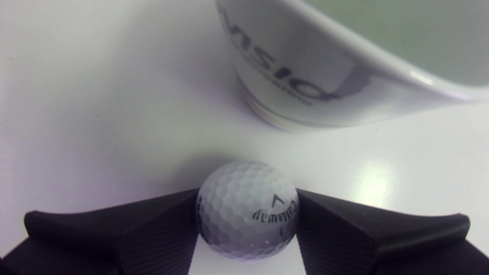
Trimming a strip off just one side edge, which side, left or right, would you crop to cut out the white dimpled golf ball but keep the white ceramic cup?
Left.
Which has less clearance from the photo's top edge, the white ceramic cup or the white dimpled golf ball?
The white ceramic cup.
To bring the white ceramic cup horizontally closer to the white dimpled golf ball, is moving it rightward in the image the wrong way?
Yes.
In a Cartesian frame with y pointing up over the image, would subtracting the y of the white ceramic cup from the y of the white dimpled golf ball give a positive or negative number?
Negative.
